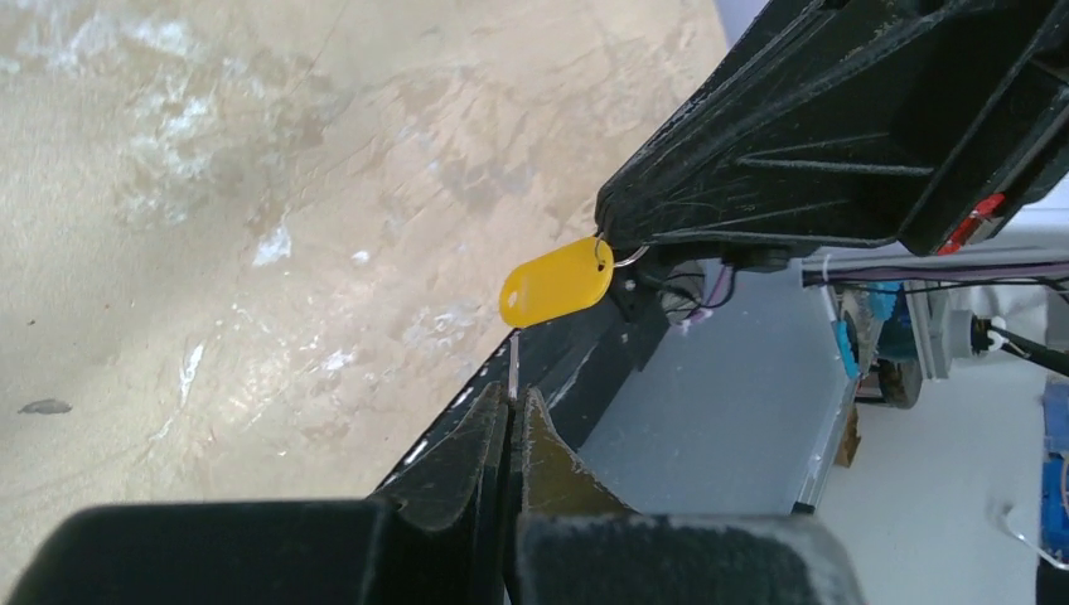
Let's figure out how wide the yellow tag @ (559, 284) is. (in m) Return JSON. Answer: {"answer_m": 0.018}
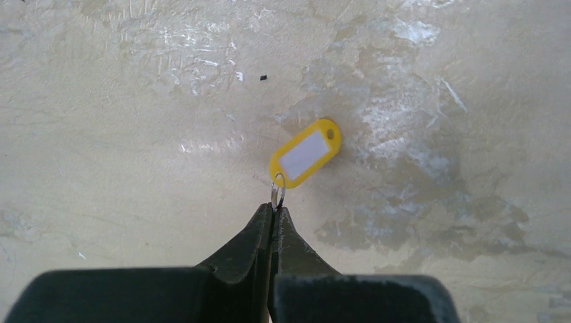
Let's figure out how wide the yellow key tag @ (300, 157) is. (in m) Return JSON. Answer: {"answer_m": 0.021}
